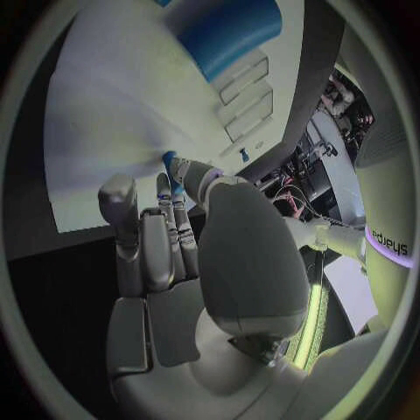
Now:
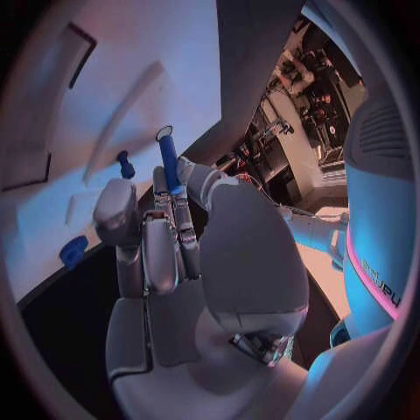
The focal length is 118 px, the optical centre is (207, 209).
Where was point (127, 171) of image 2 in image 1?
[246, 158]
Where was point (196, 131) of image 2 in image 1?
[268, 147]
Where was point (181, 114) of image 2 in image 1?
[267, 136]
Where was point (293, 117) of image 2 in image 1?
[336, 139]
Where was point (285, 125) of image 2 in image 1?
[328, 147]
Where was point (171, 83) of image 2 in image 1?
[270, 123]
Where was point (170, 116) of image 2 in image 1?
[264, 137]
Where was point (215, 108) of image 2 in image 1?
[280, 135]
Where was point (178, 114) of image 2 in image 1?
[266, 136]
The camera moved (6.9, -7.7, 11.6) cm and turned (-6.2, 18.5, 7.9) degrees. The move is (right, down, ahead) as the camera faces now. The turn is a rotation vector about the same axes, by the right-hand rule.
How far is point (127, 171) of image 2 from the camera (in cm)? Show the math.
In image 1: (246, 158)
Lens distortion: too large to triangulate
Depth by eye ≈ 9.4 cm
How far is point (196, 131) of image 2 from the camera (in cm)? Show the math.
In image 1: (268, 147)
Lens distortion: too large to triangulate
Depth by eye ≈ 18.5 cm
